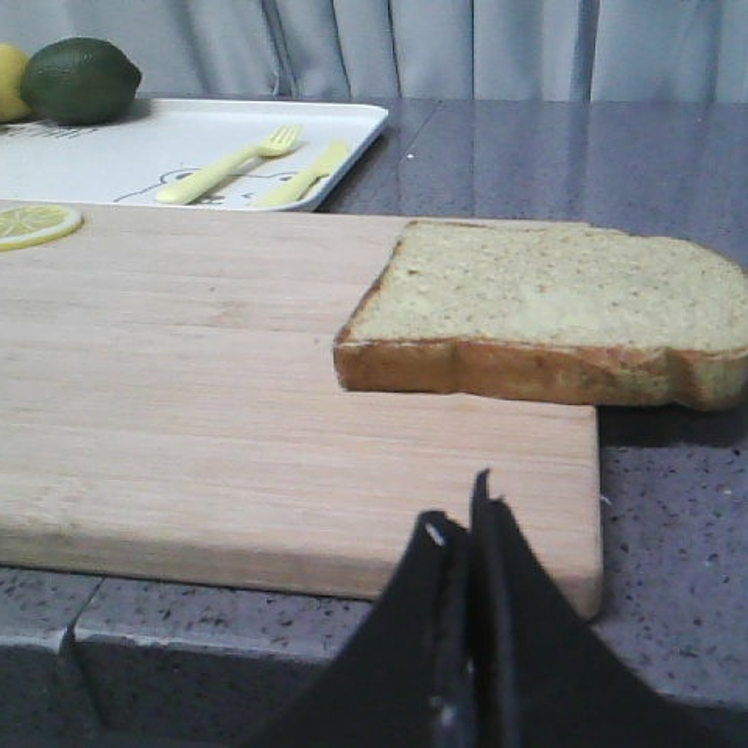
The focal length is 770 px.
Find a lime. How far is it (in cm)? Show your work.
Location: (80, 81)
Opposite edges: (81, 38), (81, 123)
Size in the image = 123 - 38 = 85 px
Real size: about 6.5 cm
Depth = focal length * real size / size in the image = 770 * 6.5 / 85 = 58.9 cm
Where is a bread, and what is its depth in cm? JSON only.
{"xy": [569, 312], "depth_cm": 26.4}
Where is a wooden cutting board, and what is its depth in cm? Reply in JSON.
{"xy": [161, 427], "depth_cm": 23.6}
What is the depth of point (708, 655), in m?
0.181
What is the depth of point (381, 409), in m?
0.245
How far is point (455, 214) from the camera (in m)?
0.453
